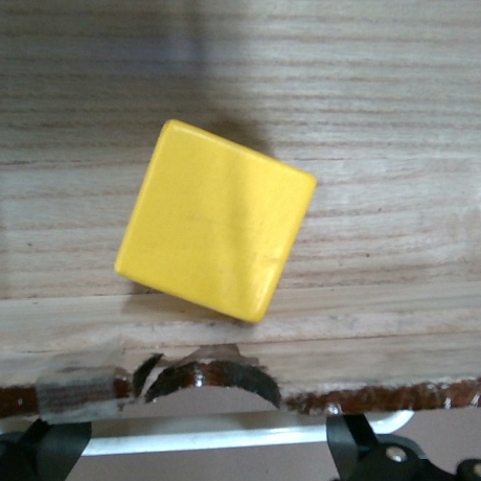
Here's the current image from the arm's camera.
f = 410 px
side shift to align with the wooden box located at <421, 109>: right by 9.0 cm
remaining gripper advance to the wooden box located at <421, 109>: 1.6 cm
